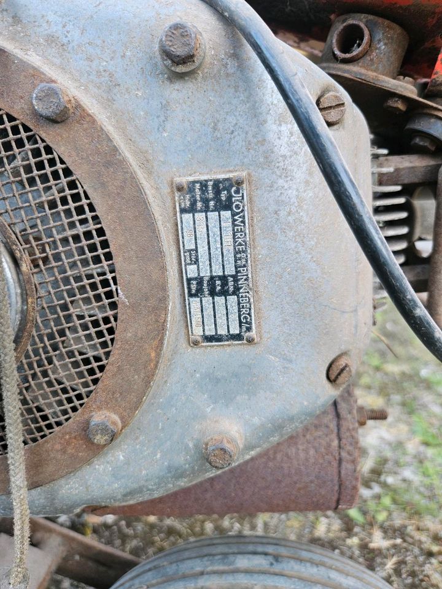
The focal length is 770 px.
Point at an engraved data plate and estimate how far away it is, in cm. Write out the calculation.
Location: (215, 259)
Opposite edges: (209, 178), (223, 342)
Apparent size = sqrt((223 - 209)**2 + (342 - 178)**2) = 165 px
Actual size ~ 6.6 cm
Depth = focal length * actual size / apparent size = 770 * 6.6 / 165 = 30.8 cm
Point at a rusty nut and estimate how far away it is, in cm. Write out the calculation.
Location: (182, 46)
Opposite edges: (177, 22), (186, 71)
Apparent size = sqrt((186 - 177)**2 + (71 - 22)**2) = 50 px
Actual size ~ 1.9 cm
Depth = focal length * actual size / apparent size = 770 * 1.9 / 50 = 29.3 cm
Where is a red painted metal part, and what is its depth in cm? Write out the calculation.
Location: (277, 475)
Opposite edges: (88, 510), (358, 447)
Apparent size = sqrt((358 - 88)**2 + (510 - 447)**2) = 277 px
Actual size ~ 13.1 cm
Depth = focal length * actual size / apparent size = 770 * 13.1 / 277 = 36.4 cm
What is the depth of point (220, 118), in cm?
30.1
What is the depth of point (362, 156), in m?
0.33
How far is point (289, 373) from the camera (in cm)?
32.1
